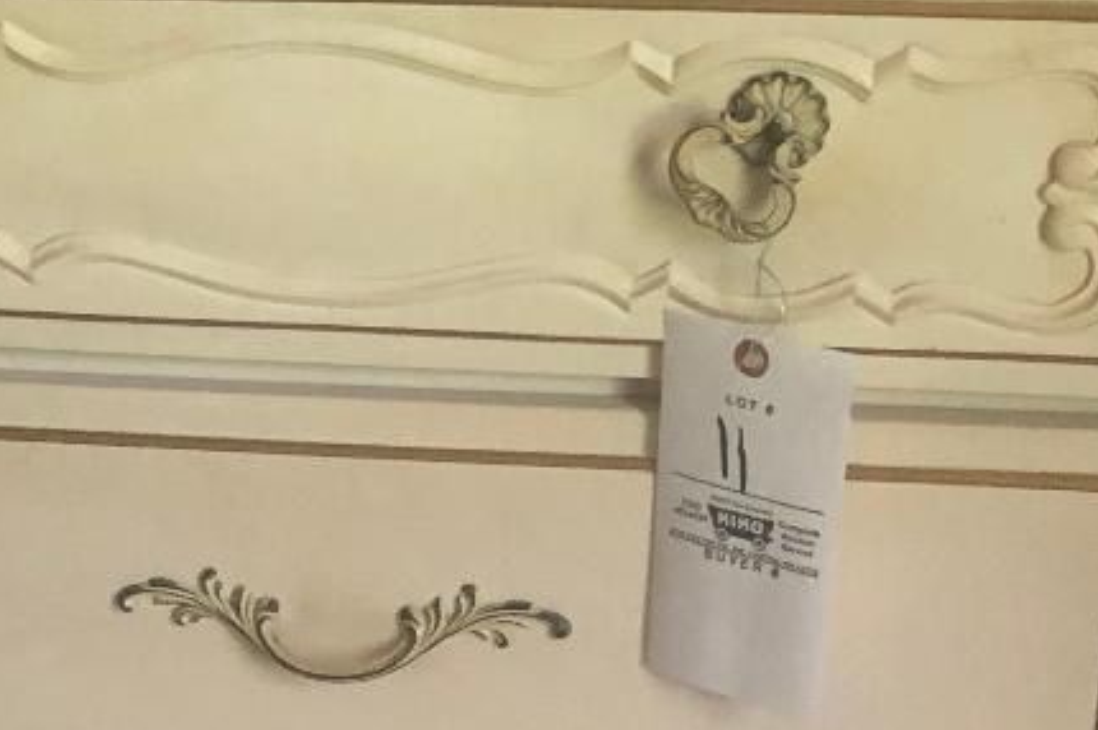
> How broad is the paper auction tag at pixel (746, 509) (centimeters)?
About 7.8 centimeters.
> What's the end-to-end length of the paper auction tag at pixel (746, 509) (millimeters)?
It comes to about 161 millimeters.
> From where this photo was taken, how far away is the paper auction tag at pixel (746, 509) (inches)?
62.7 inches, roughly.
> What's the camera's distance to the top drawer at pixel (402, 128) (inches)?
It's roughly 60.7 inches from the lens.
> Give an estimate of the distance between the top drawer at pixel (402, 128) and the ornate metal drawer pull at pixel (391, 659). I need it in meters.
Roughly 0.251 meters in a straight line.
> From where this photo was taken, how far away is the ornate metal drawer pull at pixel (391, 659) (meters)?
It's about 1.662 meters away.
